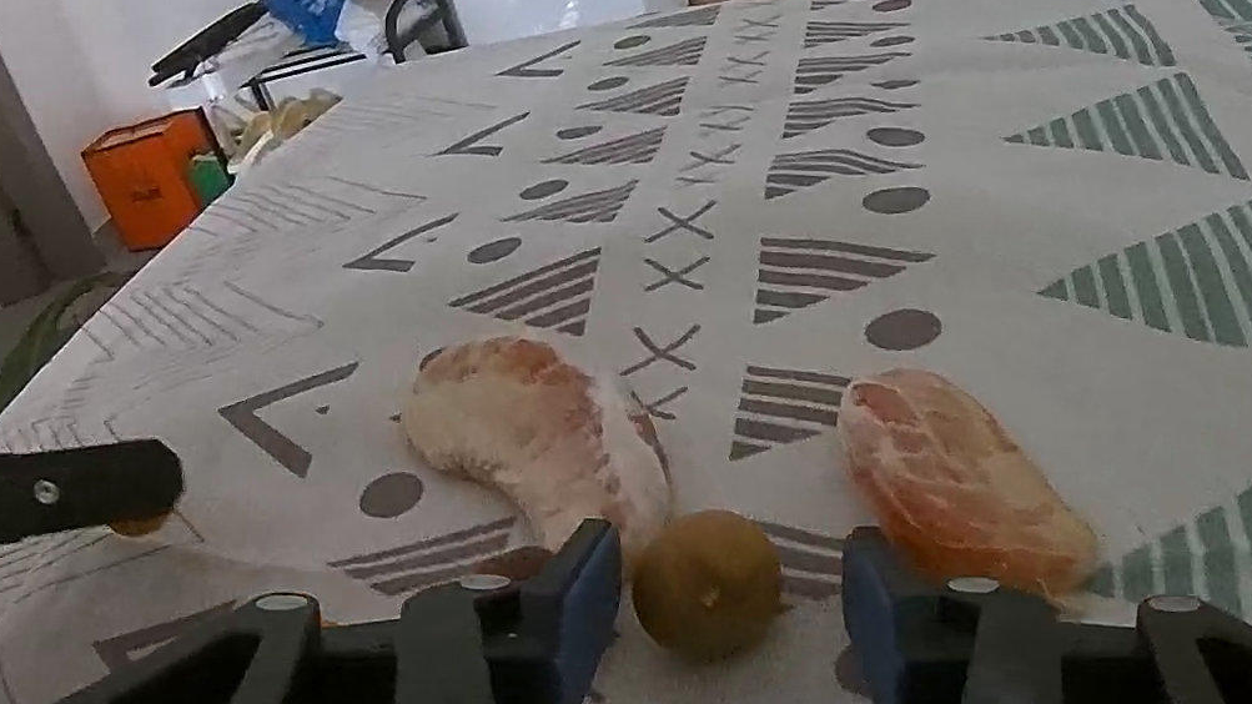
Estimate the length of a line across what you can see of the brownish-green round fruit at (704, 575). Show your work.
True size ≈ 2.9 cm
Endpoints: (693, 513), (721, 662)
Apparent size = √((721 − 693)² + (662 − 513)²) = 152 px
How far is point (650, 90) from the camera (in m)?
0.389
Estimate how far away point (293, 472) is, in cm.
23.5
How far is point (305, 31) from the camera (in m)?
1.624
